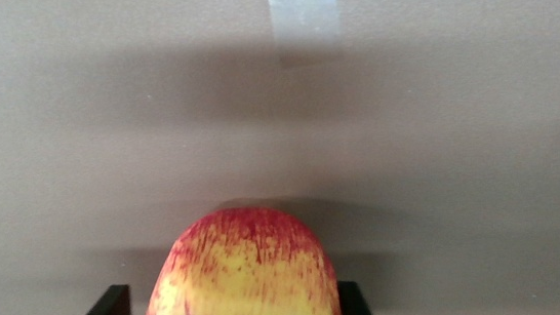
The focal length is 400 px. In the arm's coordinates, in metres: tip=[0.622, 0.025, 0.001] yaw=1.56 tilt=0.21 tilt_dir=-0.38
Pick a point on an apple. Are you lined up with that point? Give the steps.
Apple: pixel (240, 304)
Spot straight below the gripper: (238, 282)
Offset right in the image ≈ 0.009 m
Offset up in the image ≈ 0.032 m (measured in the arm's xy plane; from this camera angle, the point appears below the landing spot)
Image right, in the arm's axes = (cos(yaw), sin(yaw)) = (cos(1.56), sin(1.56)) = (0.011, 1.000)
Image up, in the arm's axes = (-sin(yaw), cos(yaw)) = (-1.000, 0.011)
Move = offset right × image right + offset up × image up = 0.009 × (0.011, 1.000) + 0.032 × (-1.000, 0.011) = (-0.032, 0.009) m
Goal = tip + move = (0.622, 0.025) + (-0.032, 0.009) = (0.590, 0.034) m
Distance to move = √((-0.032)² + 0.009²) = 0.033 m
Lined up (within 0.02 m)? 0.033 ≥ 0.02, so no
